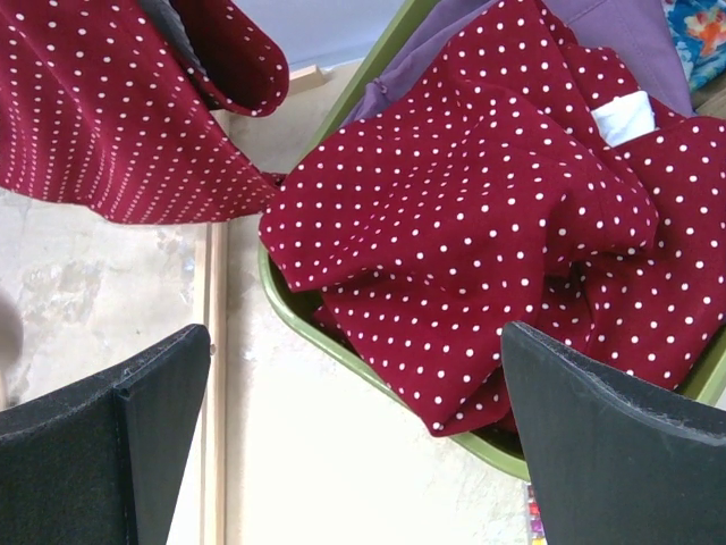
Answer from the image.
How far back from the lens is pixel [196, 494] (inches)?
approx. 17.5 in

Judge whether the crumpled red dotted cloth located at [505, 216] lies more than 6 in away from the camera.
yes

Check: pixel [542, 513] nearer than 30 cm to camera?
yes

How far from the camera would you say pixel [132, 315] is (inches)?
approx. 22.7 in

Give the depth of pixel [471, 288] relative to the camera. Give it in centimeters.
approx. 24.2 cm

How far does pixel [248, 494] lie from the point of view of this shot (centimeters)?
approx. 45.6 cm

